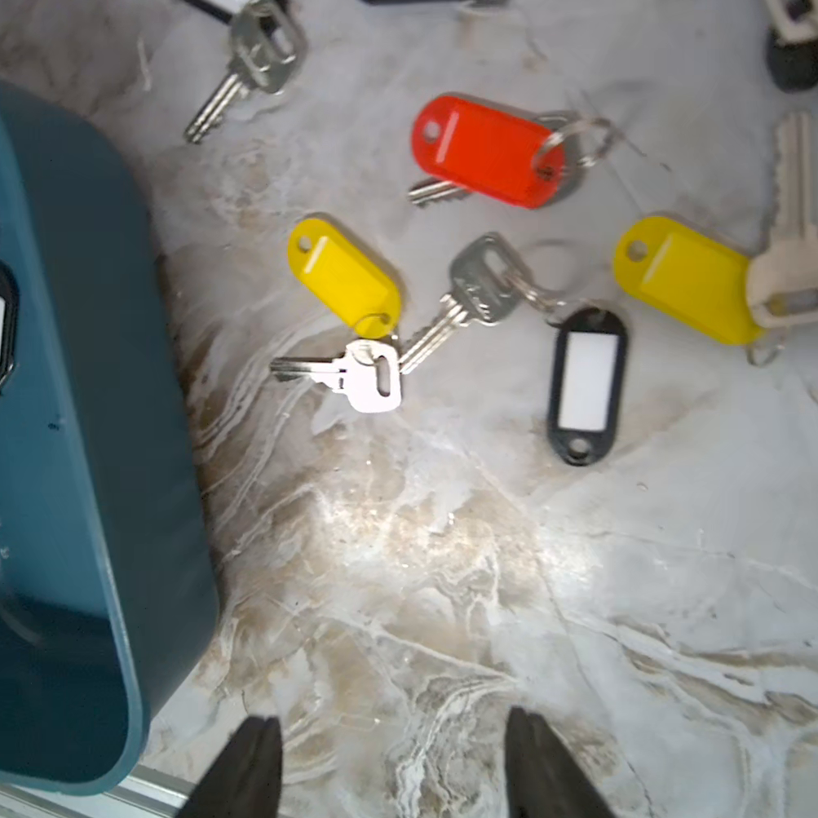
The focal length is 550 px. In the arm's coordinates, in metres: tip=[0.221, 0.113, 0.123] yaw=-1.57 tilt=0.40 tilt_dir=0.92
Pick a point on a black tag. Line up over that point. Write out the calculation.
Black tag: at (594, 340)
Where the gripper would land: (499, 512)
Gap right in the image ~ 0.028 m
Gap up in the image ~ 0.058 m
Image right, in the arm's axes = (cos(yaw), sin(yaw)) = (cos(-1.57), sin(-1.57)) = (0.001, -1.000)
Image up, in the arm's axes = (-sin(yaw), cos(yaw)) = (1.000, 0.001)
Move = gap right * image right + gap up * image up = 0.028 * (0.001, -1.000) + 0.058 * (1.000, 0.001) = (0.058, -0.028) m
New position = tip + move = (0.221, 0.113) + (0.058, -0.028) = (0.279, 0.085) m
Distance to move = sqrt(0.058**2 + (-0.028)**2) = 0.064 m
Already lined up (within 0.02 m)? 0.064 >= 0.02, so no
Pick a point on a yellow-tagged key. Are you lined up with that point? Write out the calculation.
Yellow-tagged key: at (328, 262)
Where the gripper would land: (499, 512)
Gap right in the image ~ -0.062 m
Gap up in the image ~ 0.081 m
Image right, in the arm's axes = (cos(yaw), sin(yaw)) = (cos(-1.57), sin(-1.57)) = (0.001, -1.000)
Image up, in the arm's axes = (-sin(yaw), cos(yaw)) = (1.000, 0.001)
Move = gap right * image right + gap up * image up = -0.062 * (0.001, -1.000) + 0.081 * (1.000, 0.001) = (0.081, 0.062) m
New position = tip + move = (0.221, 0.113) + (0.081, 0.062) = (0.302, 0.175) m
Distance to move = sqrt(0.081**2 + 0.062**2) = 0.102 m
Lined up (within 0.02 m)? 0.102 >= 0.02, so no
